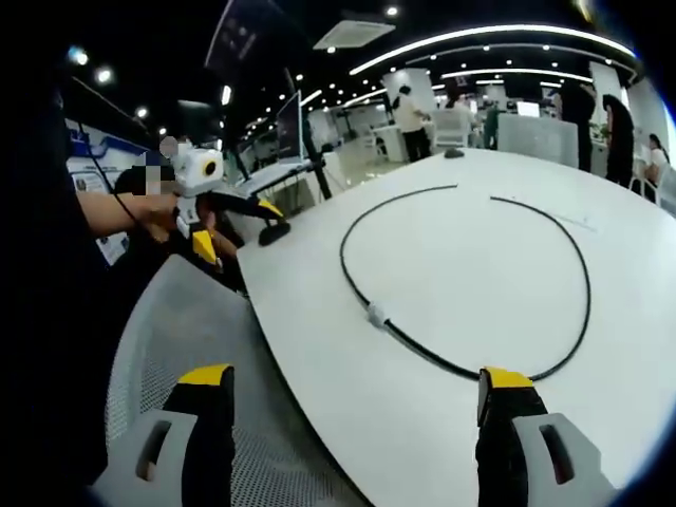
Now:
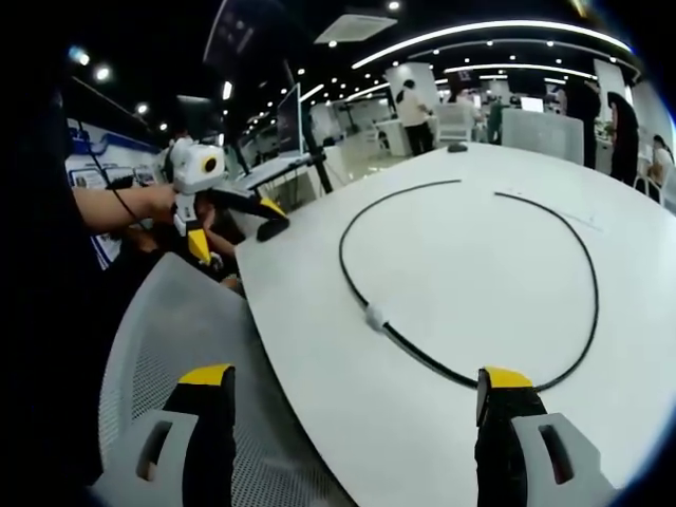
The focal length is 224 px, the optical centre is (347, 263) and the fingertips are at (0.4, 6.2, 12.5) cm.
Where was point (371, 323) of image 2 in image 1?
[372, 320]
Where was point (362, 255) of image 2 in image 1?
[363, 258]
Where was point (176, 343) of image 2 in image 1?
[183, 343]
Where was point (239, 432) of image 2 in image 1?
[242, 432]
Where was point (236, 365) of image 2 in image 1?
[235, 366]
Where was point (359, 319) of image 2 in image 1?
[361, 318]
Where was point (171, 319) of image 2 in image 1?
[177, 320]
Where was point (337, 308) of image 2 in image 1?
[339, 309]
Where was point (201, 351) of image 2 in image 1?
[207, 351]
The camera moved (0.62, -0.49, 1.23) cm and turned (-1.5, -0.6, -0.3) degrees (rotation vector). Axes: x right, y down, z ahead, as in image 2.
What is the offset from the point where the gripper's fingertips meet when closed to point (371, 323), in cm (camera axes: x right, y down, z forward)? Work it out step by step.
Same point in image 1: (372, 320)
Lens distortion: small
With the camera's turn undone = (372, 320) rotated by (1.5, 0.6, 0.3) degrees = (374, 314)
Disparity in y = 314 - 323 = -9 px, too small to triangulate
Depth ≈ 25.7 cm
Right of the camera = (x - centre x) × depth / focal length = (371 - 347) × 25.7 / 224 = 2.8 cm
Down from the camera = (y - centre y) × depth / focal length = (323 - 263) × 25.7 / 224 = 6.9 cm
Offset = (right, down, depth) - fingertips = (2.8, 6.9, 25.7) - (0.4, 6.2, 12.5) = (2.4, 0.7, 13.2) cm
If I closed now, would that point be between the fingertips? no
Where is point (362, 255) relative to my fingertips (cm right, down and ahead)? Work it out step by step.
Same point in image 1: (363, 258)
Lens distortion: small
With the camera's turn undone = (363, 258) rotated by (1.5, 0.6, 0.3) degrees = (365, 252)
Disparity in x = 365 - 362 = 3 px, too small to triangulate
Depth ≈ 38.0 cm
Right of the camera = (x - centre x) × depth / focal length = (362 - 347) × 38.0 / 224 = 2.5 cm
Down from the camera = (y - centre y) × depth / focal length = (255 - 263) × 38.0 / 224 = -1.4 cm
Offset = (right, down, depth) - fingertips = (2.5, -1.4, 38.0) - (0.4, 6.2, 12.5) = (2.1, -7.6, 25.5) cm
If I closed now, would that point be between the fingertips? no
